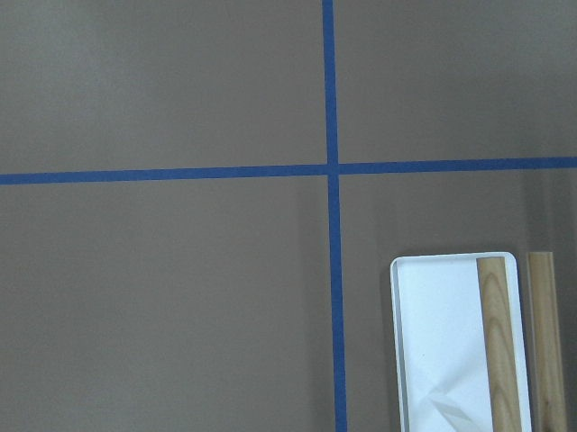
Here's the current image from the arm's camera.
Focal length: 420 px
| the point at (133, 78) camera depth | 39.7 cm |
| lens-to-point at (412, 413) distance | 35.9 cm |
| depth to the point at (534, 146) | 37.2 cm |
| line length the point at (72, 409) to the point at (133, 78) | 30.9 cm |
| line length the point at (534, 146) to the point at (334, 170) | 17.8 cm |
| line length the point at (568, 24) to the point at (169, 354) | 46.8 cm |
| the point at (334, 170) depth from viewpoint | 38.0 cm |
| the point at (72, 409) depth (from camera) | 37.5 cm |
